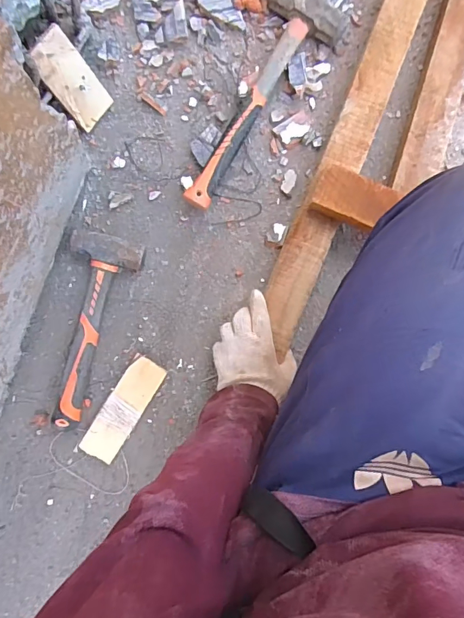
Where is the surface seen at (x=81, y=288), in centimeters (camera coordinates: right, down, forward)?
(-22.4, -3.1, 63.9)

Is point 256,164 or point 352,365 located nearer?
point 352,365

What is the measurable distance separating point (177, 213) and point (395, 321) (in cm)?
39.0

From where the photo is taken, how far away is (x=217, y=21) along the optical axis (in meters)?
0.628

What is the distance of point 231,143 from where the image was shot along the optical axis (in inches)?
23.72

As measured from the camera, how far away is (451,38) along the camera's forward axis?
1.976 ft

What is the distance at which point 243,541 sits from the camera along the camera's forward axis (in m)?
0.346

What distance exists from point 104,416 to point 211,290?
0.240m

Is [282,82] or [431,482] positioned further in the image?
[282,82]

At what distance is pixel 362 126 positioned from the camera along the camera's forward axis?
59.3 cm

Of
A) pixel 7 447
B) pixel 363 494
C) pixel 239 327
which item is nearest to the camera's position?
pixel 363 494

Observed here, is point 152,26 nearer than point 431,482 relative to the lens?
No

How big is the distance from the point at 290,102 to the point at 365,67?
0.110 metres

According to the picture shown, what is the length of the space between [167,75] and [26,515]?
68.2 cm

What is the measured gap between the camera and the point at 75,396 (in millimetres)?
606

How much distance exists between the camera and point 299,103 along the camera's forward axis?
2.094ft

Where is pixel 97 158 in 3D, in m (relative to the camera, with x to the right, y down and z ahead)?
(-0.196, -0.219, 0.626)

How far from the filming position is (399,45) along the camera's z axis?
1.946 ft

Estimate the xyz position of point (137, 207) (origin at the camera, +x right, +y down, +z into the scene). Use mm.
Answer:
(-140, -150, 636)

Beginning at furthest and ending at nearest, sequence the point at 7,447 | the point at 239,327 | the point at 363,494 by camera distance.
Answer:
the point at 7,447 > the point at 239,327 > the point at 363,494

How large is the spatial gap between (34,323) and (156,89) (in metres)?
0.384

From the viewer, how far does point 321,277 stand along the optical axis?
63.9 cm

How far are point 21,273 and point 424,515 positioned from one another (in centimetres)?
46.9
